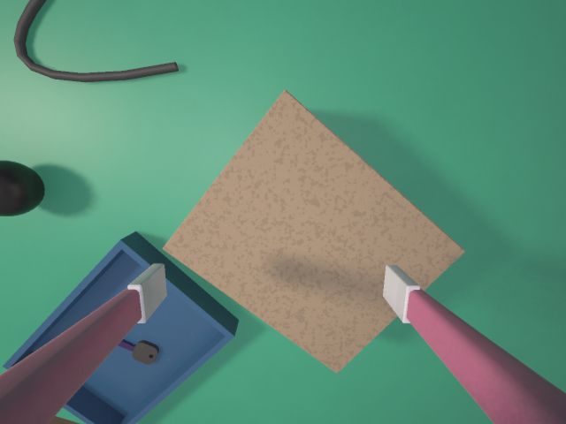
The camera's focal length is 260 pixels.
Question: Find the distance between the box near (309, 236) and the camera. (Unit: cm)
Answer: approx. 15.5 cm

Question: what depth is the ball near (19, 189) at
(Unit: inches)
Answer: approx. 6.9 in

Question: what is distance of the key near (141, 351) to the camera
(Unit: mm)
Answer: approx. 231 mm

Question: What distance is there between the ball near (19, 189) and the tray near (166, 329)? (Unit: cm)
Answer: approx. 15.1 cm

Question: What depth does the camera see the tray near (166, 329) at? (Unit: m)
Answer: approx. 0.230 m

